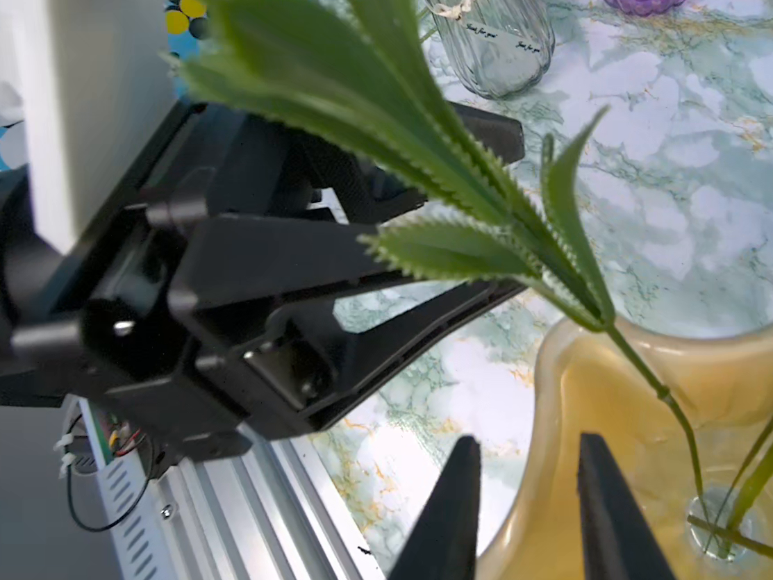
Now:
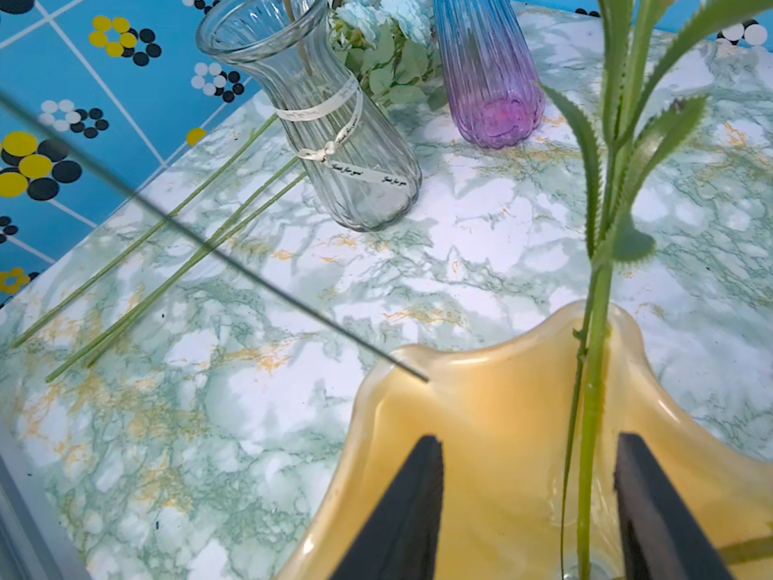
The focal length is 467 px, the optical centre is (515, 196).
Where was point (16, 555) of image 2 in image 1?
hidden
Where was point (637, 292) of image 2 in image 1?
out of view
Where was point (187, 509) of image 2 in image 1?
hidden
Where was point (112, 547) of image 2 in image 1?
hidden
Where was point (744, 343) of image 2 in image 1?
out of view
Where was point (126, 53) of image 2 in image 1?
out of view
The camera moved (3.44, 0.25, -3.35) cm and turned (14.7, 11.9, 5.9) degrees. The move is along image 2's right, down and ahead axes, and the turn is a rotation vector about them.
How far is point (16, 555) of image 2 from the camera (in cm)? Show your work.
Same point in image 1: hidden, so can't triangulate
Depth: about 35.2 cm
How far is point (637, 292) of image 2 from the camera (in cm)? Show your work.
Same point in image 1: out of view, so can't triangulate
Depth: about 39.6 cm
